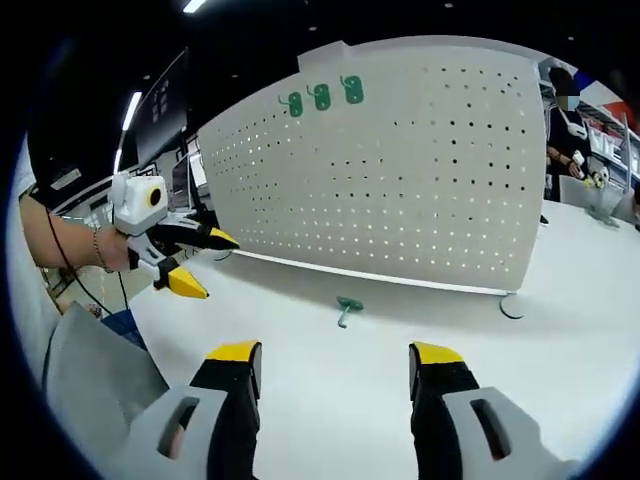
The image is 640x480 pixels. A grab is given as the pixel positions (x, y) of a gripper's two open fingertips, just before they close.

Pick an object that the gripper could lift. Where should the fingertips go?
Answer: [[349, 294], [349, 331]]

